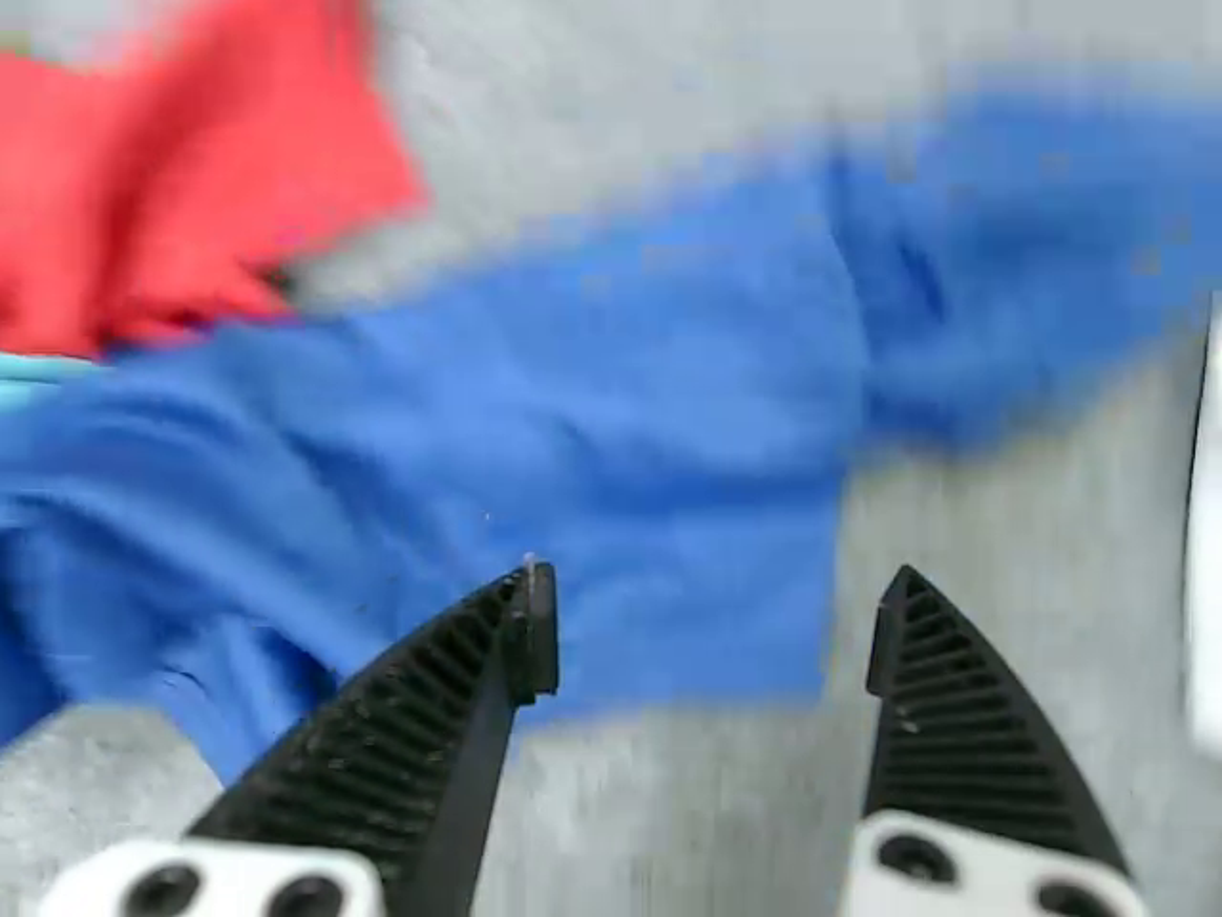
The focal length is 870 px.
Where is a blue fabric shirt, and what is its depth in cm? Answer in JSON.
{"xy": [642, 402], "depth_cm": 25.6}
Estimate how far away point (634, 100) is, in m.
0.249
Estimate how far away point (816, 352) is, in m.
0.257
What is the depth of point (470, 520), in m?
0.257
